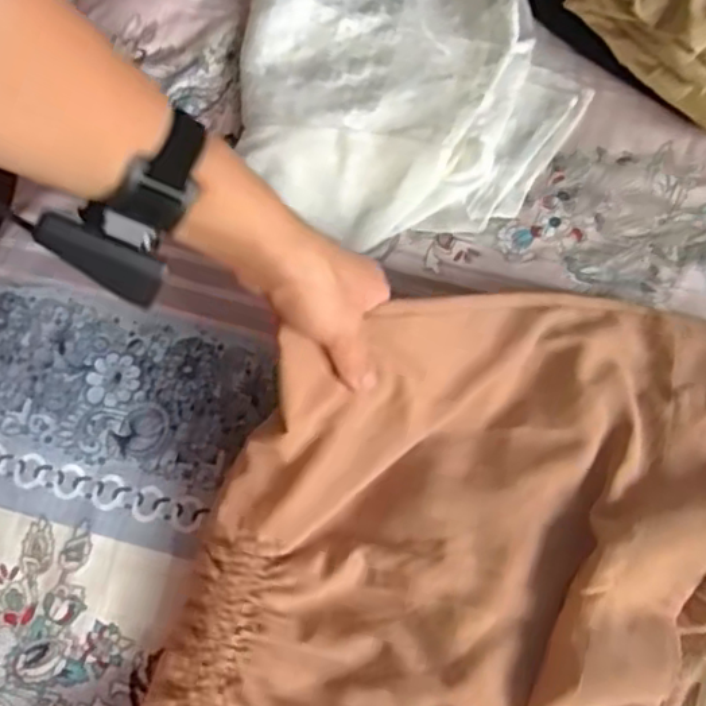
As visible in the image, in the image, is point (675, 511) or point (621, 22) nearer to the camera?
point (675, 511)

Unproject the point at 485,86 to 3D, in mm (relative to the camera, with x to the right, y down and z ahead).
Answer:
(105, -211, 631)

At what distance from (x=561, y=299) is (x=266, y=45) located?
30.9cm

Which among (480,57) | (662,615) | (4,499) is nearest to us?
(662,615)

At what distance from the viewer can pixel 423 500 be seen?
20.55 inches

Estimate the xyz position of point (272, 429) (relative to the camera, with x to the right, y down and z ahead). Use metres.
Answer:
(-0.051, 0.048, 0.515)

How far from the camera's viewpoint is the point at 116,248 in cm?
40.9

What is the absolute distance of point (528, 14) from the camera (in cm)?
65.9

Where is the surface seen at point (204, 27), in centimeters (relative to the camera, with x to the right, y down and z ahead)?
(-12.3, -26.9, 65.7)

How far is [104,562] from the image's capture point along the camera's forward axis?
1.800 ft

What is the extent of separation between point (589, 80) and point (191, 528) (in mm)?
468

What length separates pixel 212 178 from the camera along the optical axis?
39.3 centimetres

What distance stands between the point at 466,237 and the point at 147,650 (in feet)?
1.207

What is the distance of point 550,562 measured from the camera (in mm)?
517

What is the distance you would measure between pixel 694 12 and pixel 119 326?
453mm

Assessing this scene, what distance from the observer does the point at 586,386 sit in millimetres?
543

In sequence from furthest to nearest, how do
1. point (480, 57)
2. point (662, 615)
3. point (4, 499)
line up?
point (480, 57) > point (4, 499) > point (662, 615)

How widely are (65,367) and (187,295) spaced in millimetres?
101

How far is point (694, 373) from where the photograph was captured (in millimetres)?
554

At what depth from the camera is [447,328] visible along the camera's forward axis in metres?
0.513

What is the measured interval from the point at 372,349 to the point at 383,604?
166 millimetres

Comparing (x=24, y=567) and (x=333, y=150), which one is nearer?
(x=24, y=567)
